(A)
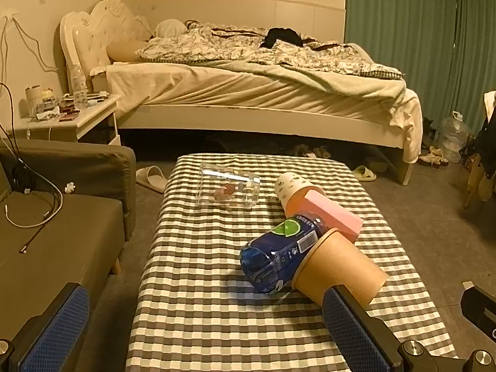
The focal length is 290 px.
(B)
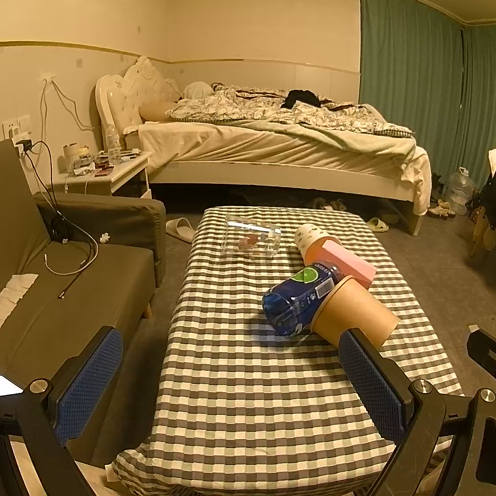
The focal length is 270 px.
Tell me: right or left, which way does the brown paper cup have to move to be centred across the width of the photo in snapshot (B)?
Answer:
left
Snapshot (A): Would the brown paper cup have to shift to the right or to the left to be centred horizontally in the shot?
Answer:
left
